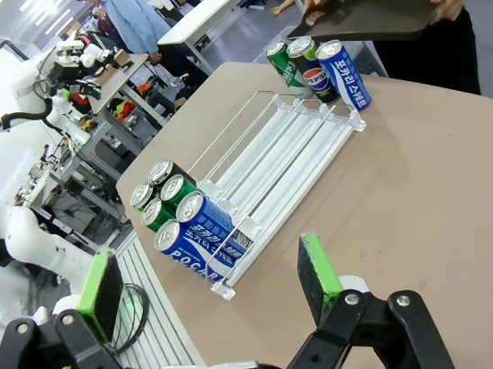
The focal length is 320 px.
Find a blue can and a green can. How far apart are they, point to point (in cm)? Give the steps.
Blue can: pixel (337, 63), depth ~ 50.4 cm
Green can: pixel (276, 52), depth ~ 62.3 cm
Difference in the image plane ~ 10.3 cm
Depth difference = 62.3 - 50.4 = 11.9 cm
Total distance = sqrt(difference in the image plane**2 + depth difference**2) = sqrt(10.3**2 + 11.9**2) = 15.7 cm
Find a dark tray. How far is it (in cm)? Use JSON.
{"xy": [395, 12], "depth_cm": 57.0}
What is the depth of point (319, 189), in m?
0.517
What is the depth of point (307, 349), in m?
0.077
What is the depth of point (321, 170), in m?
0.532
